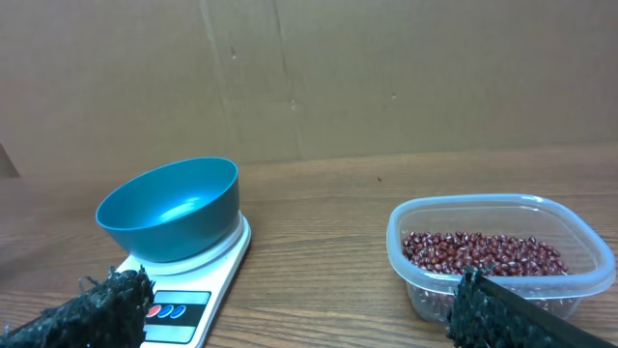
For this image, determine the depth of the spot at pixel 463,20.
I'd estimate 49.3 cm.
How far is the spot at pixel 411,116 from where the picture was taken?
Looks like 57.3 cm.
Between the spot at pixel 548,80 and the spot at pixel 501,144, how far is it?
Around 12.1 cm.
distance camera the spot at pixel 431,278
It's roughly 23.2 cm from the lens.
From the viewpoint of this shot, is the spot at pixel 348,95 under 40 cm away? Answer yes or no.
No.
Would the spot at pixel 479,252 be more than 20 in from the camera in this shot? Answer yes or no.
No.
